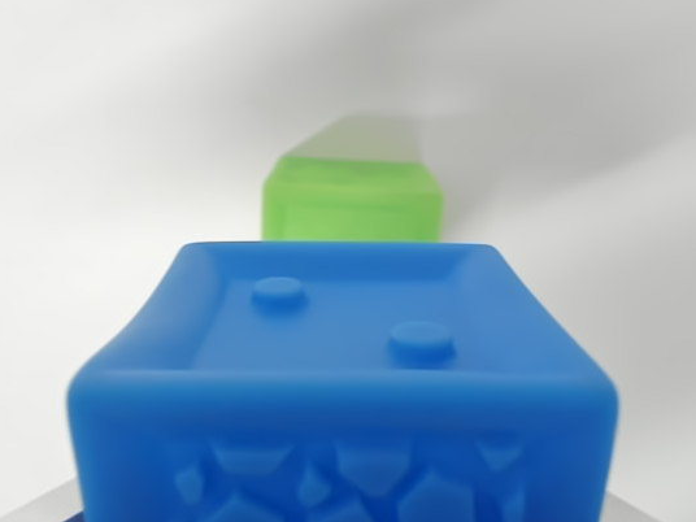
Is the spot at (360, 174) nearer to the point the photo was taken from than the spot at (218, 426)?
No.
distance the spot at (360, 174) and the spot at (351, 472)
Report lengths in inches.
Around 6.0 in.
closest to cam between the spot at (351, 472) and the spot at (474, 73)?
The spot at (351, 472).
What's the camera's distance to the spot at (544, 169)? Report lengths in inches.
Around 9.6 in.
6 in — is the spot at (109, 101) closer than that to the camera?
No.
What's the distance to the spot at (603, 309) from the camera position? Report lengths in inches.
Around 10.2 in.
